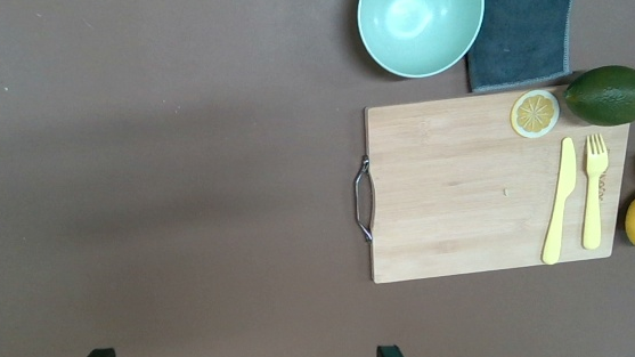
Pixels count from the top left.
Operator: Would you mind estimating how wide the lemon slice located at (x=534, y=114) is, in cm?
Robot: Roughly 5.9cm
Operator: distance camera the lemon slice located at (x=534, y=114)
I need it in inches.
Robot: Roughly 20.9in
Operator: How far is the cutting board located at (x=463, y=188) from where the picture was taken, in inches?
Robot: Roughly 22.0in
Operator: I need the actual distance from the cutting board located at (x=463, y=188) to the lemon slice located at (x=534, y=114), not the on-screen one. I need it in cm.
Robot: Roughly 12.0cm
